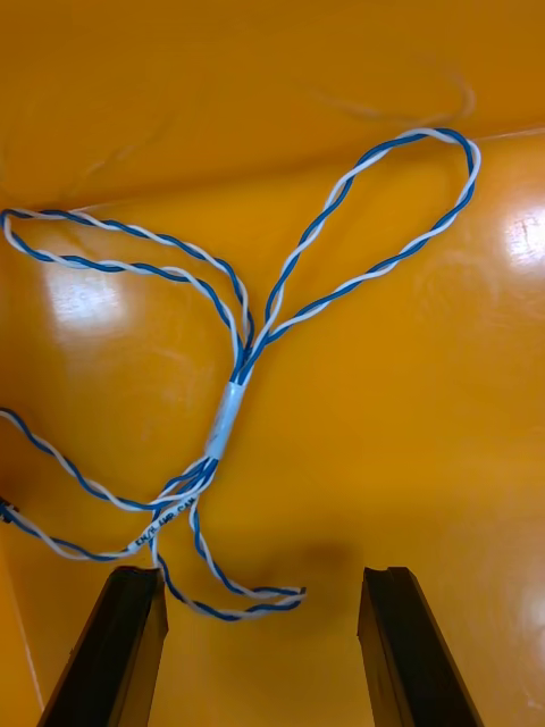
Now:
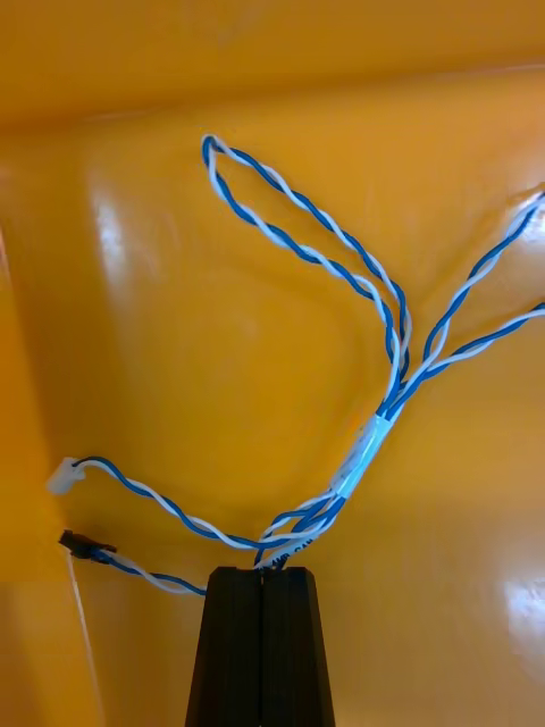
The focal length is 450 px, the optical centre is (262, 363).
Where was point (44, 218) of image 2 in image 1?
out of view
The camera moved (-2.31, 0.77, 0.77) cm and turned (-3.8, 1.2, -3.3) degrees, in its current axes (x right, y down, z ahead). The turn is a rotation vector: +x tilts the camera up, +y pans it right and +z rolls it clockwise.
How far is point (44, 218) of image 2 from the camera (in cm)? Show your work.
In image 1: out of view, so can't triangulate
Estimated depth ≈ 10.2 cm
